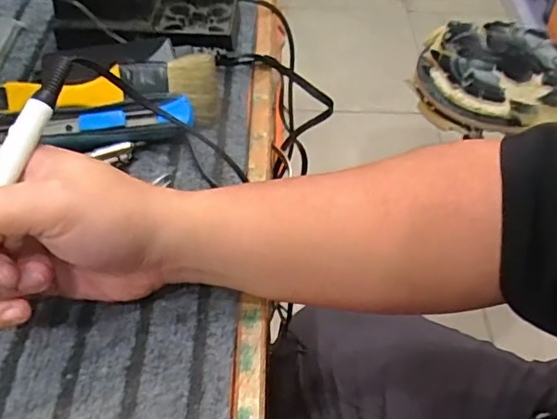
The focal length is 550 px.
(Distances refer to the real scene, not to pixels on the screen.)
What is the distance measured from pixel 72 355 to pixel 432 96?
2.925ft

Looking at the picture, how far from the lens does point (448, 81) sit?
1073mm

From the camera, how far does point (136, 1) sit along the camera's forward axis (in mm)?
503

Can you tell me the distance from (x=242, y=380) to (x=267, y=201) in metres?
0.105

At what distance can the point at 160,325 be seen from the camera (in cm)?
33.5

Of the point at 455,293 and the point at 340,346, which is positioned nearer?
the point at 455,293

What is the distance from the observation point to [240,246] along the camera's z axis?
0.316 m

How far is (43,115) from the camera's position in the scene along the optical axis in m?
0.304

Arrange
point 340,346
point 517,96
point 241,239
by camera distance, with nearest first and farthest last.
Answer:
point 241,239
point 340,346
point 517,96

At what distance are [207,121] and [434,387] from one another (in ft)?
0.996

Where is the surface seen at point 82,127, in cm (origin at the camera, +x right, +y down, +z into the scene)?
(-14.6, -6.0, 42.0)

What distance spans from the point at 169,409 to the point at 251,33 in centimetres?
38.5

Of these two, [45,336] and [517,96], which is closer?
[45,336]

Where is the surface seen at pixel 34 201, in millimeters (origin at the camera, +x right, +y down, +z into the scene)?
(-113, -3, 259)

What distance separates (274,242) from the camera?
31.7cm

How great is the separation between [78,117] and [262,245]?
0.643ft

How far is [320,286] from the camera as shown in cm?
32.9

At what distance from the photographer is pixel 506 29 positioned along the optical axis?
3.766ft

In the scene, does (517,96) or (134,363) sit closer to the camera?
(134,363)

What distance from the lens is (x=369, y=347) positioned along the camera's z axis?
1.670 ft

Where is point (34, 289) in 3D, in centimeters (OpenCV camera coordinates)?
(-13.1, 4.4, 29.8)

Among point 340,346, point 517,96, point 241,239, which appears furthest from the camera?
point 517,96

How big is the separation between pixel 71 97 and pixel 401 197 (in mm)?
268
